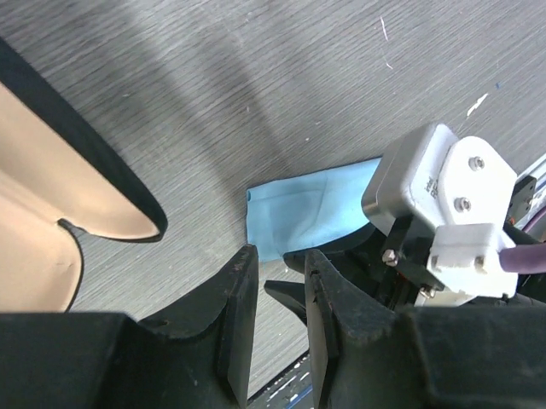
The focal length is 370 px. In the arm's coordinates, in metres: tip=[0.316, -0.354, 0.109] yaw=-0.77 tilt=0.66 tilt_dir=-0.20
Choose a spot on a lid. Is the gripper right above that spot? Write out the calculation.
Lid: at (26, 172)
Where the gripper would land: (197, 171)
Error right in the image ≈ -0.080 m
Error up in the image ≈ 0.020 m
Image right, in the arm's axes = (cos(yaw), sin(yaw)) = (cos(-0.77), sin(-0.77)) = (0.718, -0.696)
Image up, in the arm's axes = (-sin(yaw), cos(yaw)) = (0.696, 0.718)
Move = error right × image right + error up × image up = -0.080 × (0.718, -0.696) + 0.020 × (0.696, 0.718) = (-0.044, 0.070) m
Target = tip + move = (0.316, -0.354) + (-0.044, 0.070) = (0.272, -0.284) m
Distance to move = √((-0.044)² + 0.070²) = 0.083 m
Lined up (within 0.02 m)? 0.083 ≥ 0.02, so no
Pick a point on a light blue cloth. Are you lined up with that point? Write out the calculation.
Light blue cloth: at (304, 208)
Where the gripper would land: (197, 171)
Error right in the image ≈ 0.077 m
Error up in the image ≈ -0.051 m
Image right, in the arm's axes = (cos(yaw), sin(yaw)) = (cos(-0.77), sin(-0.77)) = (0.718, -0.696)
Image up, in the arm's axes = (-sin(yaw), cos(yaw)) = (0.696, 0.718)
Move = error right × image right + error up × image up = 0.077 × (0.718, -0.696) + (-0.051) × (0.696, 0.718) = (0.020, -0.090) m
Target = tip + move = (0.316, -0.354) + (0.020, -0.090) = (0.336, -0.444) m
Distance to move = √(0.020² + (-0.090)²) = 0.092 m
Lined up (within 0.02 m)? 0.092 ≥ 0.02, so no
